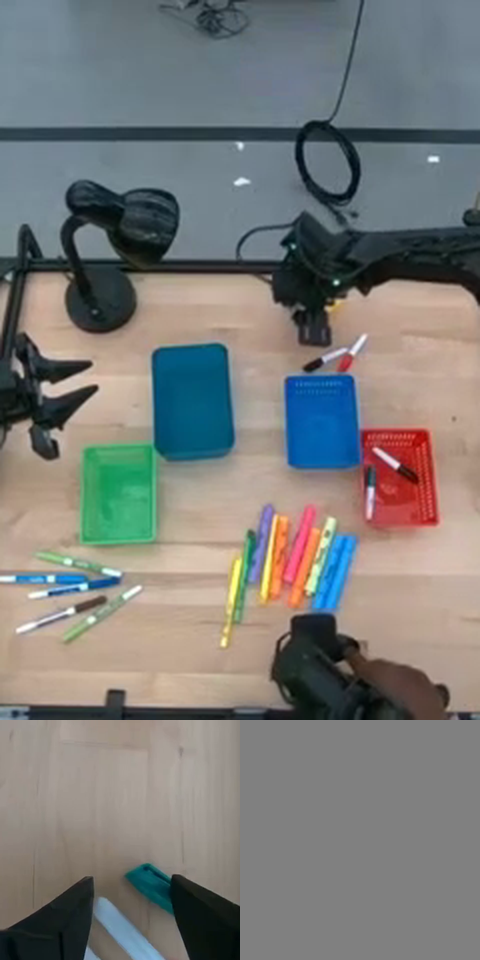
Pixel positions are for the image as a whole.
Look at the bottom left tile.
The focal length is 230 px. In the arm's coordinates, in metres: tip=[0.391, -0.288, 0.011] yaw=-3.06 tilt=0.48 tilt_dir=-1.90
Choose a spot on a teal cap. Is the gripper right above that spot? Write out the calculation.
Teal cap: pixel (150, 884)
Spot straight below the gripper: (129, 884)
Gap right in the picture ≈ 0.009 m
Gap up in the picture ≈ -0.001 m
Picture right, in the arm's axes = (cos(yaw), sin(yaw)) = (cos(-3.06), sin(-3.06)) = (-0.997, -0.082)
Picture up, in the arm's axes = (-sin(yaw), cos(yaw)) = (0.082, -0.997)
Move = gap right × picture right + gap up × picture up = 0.009 × (-0.997, -0.082) + (-0.001) × (0.082, -0.997) = (-0.009, 0.000) m
Target = tip + move = (0.391, -0.288) + (-0.009, 0.000) = (0.382, -0.288) m
Length of the move = √((-0.009)² + 0.000²) = 0.009 m
Lined up (within 0.02 m)? 0.009 < 0.02, so yes
